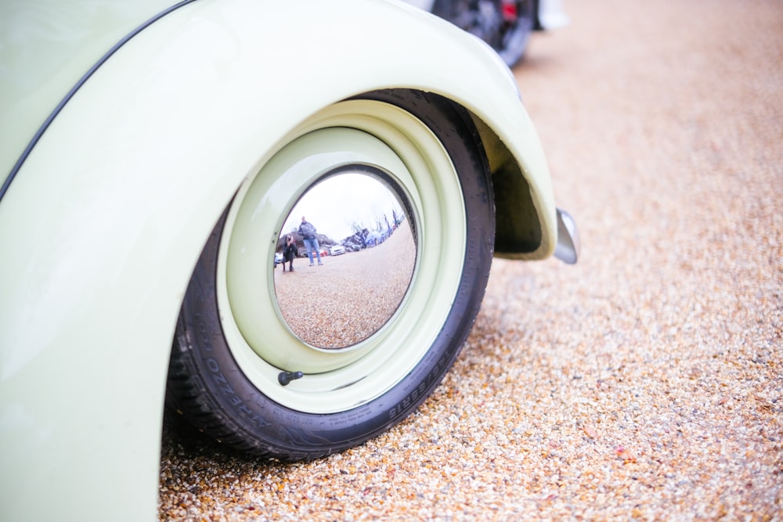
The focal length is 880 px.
Operator: Judge whether the car wheel at x=342, y=305 lies more than 70 centimeters away from the camera. Return a boolean.
Robot: True
Operator: Check whether the distance from the camera to the surface at x=210, y=286 is below 50 centimeters. Return a boolean.
Robot: False
Operator: Are the camera and the surface at x=114, y=239 separated by more than 200 centimeters? Return a boolean.
Robot: False
Operator: Does the surface at x=521, y=350 appear closer to the camera than the black tire at x=345, y=428 in this picture? Return a boolean.
Robot: False
Operator: How far does the wheel rim at x=261, y=234 lie from the point of view of this shot in cm?
Robot: 105.5
